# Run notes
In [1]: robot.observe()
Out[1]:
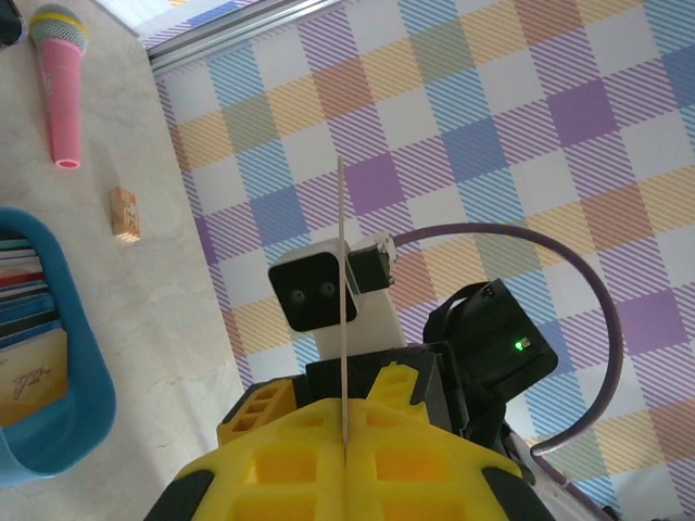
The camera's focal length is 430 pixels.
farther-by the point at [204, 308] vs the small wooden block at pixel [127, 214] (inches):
6
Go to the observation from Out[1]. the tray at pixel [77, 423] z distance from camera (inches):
13
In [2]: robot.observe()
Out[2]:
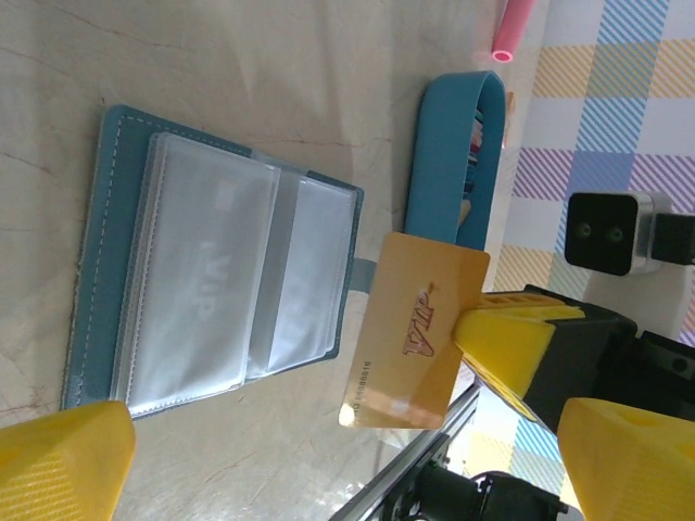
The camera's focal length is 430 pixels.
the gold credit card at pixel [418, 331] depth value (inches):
7
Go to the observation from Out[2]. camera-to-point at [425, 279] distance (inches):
7
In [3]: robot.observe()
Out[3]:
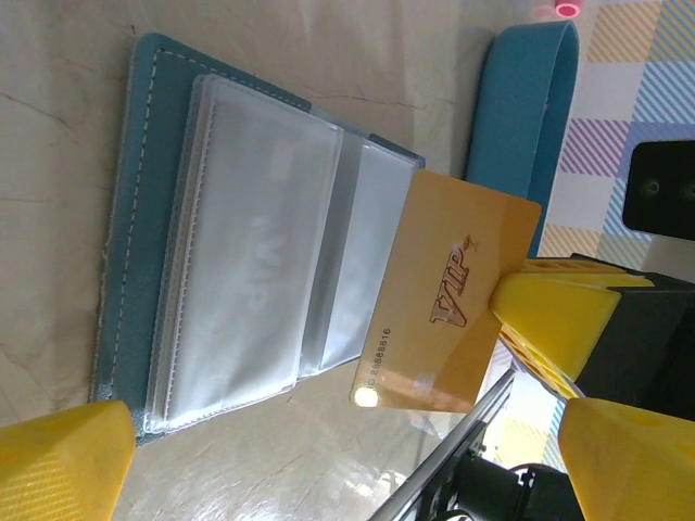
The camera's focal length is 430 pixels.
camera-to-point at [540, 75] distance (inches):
10
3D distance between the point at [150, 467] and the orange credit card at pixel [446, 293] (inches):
4
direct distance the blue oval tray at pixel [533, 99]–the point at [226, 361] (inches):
9
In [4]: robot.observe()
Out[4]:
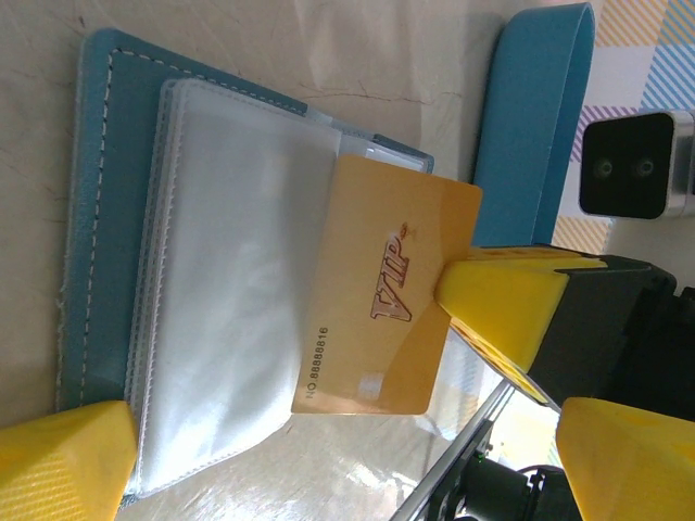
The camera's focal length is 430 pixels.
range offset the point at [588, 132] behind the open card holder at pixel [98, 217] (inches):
4
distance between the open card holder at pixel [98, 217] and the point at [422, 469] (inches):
13
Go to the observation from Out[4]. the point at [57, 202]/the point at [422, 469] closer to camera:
point at [57, 202]
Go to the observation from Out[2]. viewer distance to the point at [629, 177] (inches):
27
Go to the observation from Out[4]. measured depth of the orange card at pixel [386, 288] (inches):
6
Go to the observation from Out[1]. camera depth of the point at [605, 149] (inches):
27
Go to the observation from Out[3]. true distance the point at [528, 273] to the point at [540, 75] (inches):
6
